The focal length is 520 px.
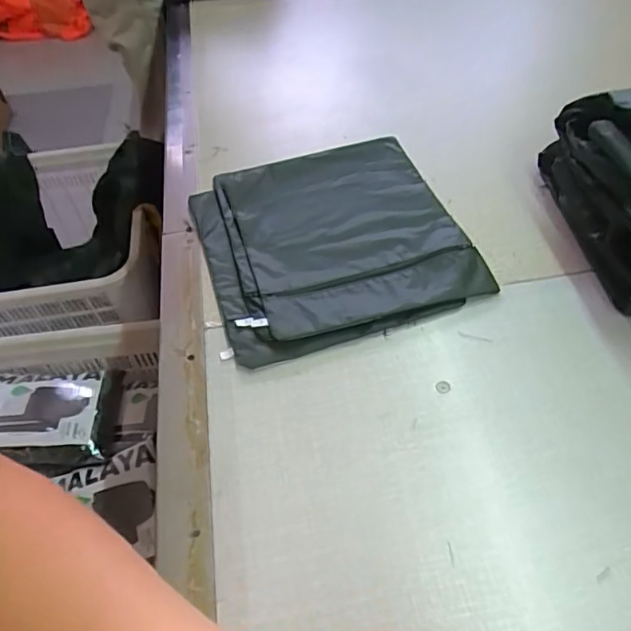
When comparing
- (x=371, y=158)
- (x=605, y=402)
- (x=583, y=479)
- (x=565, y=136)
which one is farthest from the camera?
(x=371, y=158)

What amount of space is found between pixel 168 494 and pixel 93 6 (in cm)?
124.0

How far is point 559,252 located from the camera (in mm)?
647

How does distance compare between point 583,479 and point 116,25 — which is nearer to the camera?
point 583,479

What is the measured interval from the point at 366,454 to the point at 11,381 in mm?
917

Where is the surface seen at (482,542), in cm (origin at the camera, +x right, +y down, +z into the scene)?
(13.8, 18.7, 43.0)

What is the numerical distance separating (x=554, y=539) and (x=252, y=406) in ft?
0.95

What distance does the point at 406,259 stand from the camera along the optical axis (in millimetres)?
630

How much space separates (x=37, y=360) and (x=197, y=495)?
33.10 inches

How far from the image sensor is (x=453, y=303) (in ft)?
1.92

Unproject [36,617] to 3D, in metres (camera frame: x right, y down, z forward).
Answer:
(-0.124, 0.134, 0.233)

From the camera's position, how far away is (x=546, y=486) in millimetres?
461

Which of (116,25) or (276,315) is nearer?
(276,315)

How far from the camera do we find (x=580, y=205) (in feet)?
2.10

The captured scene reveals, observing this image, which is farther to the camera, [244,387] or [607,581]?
[244,387]

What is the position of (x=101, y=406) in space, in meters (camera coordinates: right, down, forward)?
(-0.452, 0.191, 1.103)

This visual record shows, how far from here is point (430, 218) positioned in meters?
0.68

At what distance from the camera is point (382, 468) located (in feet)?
1.56

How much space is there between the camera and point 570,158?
0.65m

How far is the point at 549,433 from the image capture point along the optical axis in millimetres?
494

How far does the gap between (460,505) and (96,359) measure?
0.92 metres

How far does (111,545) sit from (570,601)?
347 mm

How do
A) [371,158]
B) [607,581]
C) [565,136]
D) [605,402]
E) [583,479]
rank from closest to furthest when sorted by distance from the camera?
[607,581]
[583,479]
[605,402]
[565,136]
[371,158]
